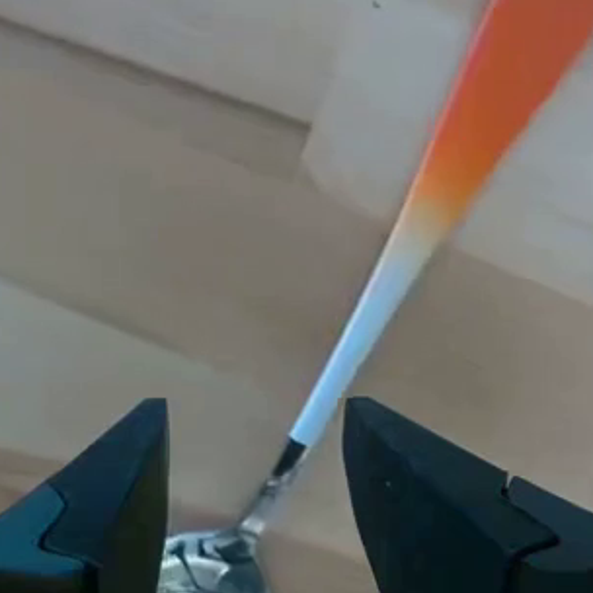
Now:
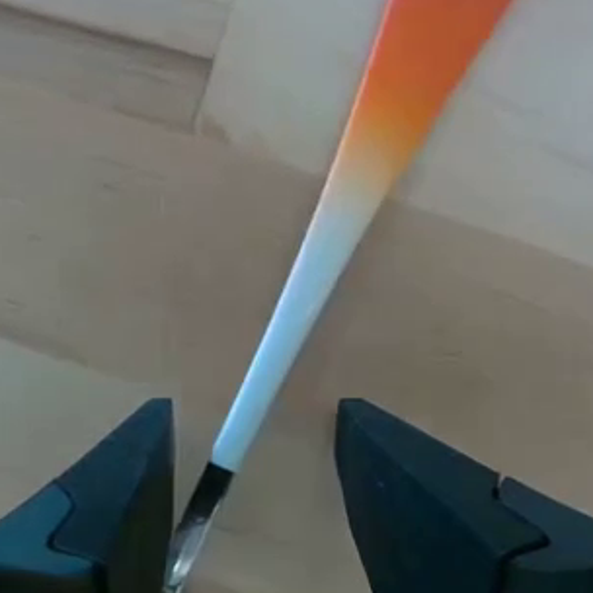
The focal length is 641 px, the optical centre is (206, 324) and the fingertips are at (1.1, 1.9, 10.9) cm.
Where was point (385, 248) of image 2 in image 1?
[436, 282]
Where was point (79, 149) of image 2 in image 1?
[196, 185]
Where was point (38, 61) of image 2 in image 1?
[167, 113]
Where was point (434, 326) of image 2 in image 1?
[469, 343]
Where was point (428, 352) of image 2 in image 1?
[463, 362]
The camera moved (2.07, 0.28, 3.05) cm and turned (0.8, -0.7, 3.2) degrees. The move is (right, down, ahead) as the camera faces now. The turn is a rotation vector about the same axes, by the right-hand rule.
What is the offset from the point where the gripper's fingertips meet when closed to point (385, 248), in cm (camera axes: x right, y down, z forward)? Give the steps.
Same point in image 1: (436, 282)
Lens distortion: small
Without the rotation = (436, 282) rotated by (-0.8, 0.7, -3.2) degrees = (442, 278)
Shift in x = 442 - 385 = 57 px
Pixels from centre = 442 - 206 = 236 px
Depth = (focal length * move right - pixels from centre * move ahead) / shift = (641 * 2.07 - 236 * 3.05) / 57 = (1326.87 - 719.8) / 57 = 607.07 / 57 = 10.7 cm
Right of the camera = (x - centre x) * depth / focal length = (385 - 206) * 10.7 / 641 = 3.0 cm
Down from the camera = (y - centre y) * depth / focal length = (248 - 324) * 10.7 / 641 = -1.3 cm
Offset = (right, down, depth) - fingertips = (3.0, -1.3, 10.7) - (1.1, 1.9, 10.9) = (1.9, -3.2, -0.2) cm
Between the fingers? no
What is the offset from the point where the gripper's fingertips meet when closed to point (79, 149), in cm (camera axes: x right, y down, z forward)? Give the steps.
Same point in image 1: (196, 185)
Lens distortion: small
Without the rotation = (196, 185) rotated by (-0.8, 0.7, -3.2) degrees = (196, 195)
Shift in x = 196 - 79 = 117 px
Pixels from centre = 196 - 206 = -10 px
Depth = (focal length * move right - pixels from centre * move ahead) / shift = (641 * 2.07 - (-10) * 3.05) / 117 = (1326.87 - (-30.5)) / 117 = 1357.37 / 117 = 11.6 cm
Right of the camera = (x - centre x) * depth / focal length = (79 - 206) * 11.6 / 641 = -2.3 cm
Down from the camera = (y - centre y) * depth / focal length = (149 - 324) * 11.6 / 641 = -3.2 cm
Offset = (right, down, depth) - fingertips = (-2.3, -3.2, 11.6) - (1.1, 1.9, 10.9) = (-3.4, -5.1, 0.7) cm
Between the fingers? no
